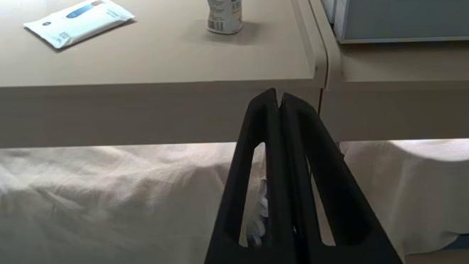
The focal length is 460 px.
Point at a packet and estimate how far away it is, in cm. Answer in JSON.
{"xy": [92, 17], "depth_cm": 65.1}
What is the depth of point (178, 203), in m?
0.83
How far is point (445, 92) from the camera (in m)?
0.56
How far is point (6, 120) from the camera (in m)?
0.56
